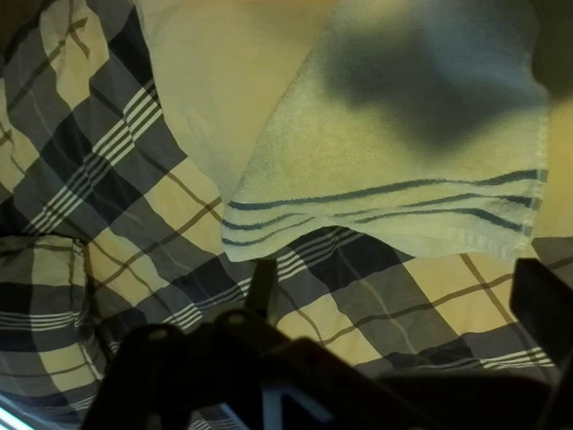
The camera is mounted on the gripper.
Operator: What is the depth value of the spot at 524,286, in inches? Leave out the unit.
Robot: 5.8
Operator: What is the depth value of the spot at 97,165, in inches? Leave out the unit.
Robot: 27.7
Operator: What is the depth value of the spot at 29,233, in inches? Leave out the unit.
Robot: 35.3
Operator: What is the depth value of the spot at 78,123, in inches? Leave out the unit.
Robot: 26.7
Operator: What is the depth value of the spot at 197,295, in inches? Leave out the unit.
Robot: 32.7
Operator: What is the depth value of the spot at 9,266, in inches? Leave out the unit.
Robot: 34.3
